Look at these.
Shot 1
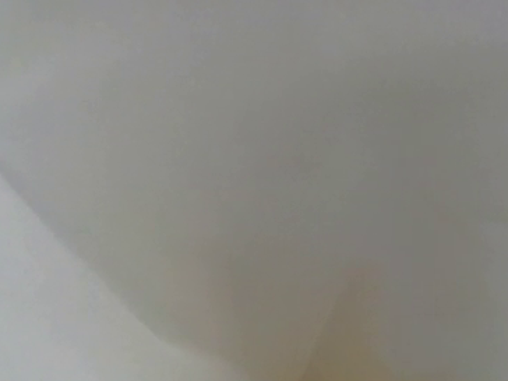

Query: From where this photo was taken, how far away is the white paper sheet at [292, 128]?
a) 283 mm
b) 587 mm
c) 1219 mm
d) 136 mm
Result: d
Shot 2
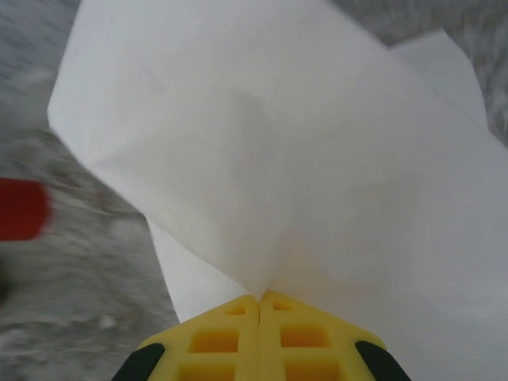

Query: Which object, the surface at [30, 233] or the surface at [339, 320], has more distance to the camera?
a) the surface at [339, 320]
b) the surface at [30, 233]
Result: b
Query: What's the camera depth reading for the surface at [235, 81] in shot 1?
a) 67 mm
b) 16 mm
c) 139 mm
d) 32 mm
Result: c
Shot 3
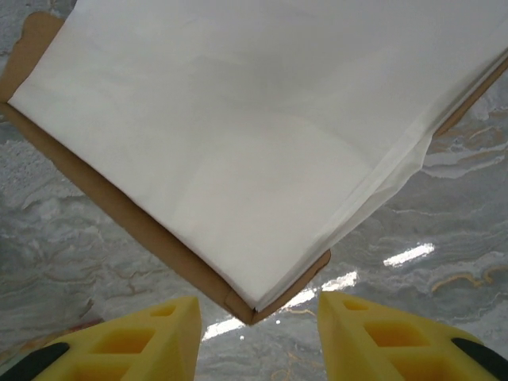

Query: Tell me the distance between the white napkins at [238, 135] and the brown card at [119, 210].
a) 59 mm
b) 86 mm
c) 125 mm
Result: b
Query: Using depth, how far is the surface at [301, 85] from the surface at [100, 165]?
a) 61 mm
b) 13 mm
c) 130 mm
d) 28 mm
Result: c
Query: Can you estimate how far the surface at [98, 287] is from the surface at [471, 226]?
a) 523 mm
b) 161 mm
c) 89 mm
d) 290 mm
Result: d
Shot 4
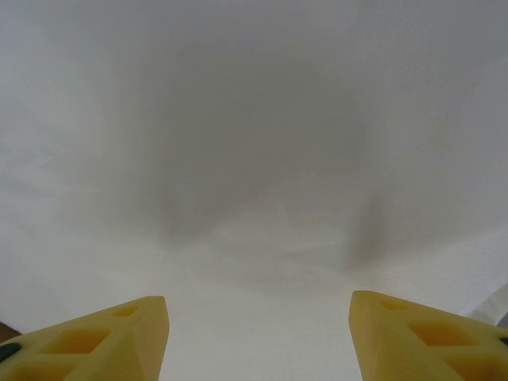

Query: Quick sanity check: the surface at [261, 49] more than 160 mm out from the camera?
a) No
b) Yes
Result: a
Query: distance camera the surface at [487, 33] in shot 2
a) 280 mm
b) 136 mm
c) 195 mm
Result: a
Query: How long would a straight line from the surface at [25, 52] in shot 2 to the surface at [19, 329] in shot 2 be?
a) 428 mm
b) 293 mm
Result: a
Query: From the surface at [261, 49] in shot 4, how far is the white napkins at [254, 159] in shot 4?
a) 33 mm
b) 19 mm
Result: a
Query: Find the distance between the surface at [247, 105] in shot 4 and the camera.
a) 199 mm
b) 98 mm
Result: b
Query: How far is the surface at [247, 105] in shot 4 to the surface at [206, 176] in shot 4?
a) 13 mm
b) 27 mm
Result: b
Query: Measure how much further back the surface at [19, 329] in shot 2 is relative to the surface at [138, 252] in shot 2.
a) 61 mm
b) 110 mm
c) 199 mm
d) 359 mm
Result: a
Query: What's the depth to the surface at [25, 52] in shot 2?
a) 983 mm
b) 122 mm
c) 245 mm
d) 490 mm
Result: d
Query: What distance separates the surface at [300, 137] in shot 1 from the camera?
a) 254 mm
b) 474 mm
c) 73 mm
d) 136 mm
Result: d
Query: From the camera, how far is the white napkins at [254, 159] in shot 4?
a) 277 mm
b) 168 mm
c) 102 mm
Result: c
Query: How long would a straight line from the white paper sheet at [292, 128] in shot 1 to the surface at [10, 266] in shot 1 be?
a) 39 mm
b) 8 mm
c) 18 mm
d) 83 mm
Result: d
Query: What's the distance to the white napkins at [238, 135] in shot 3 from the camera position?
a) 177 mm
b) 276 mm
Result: a
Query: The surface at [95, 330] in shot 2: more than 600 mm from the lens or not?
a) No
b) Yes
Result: a
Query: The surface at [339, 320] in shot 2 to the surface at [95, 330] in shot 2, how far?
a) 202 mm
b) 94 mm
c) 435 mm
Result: c
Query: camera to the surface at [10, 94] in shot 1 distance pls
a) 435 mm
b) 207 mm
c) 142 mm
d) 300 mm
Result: c
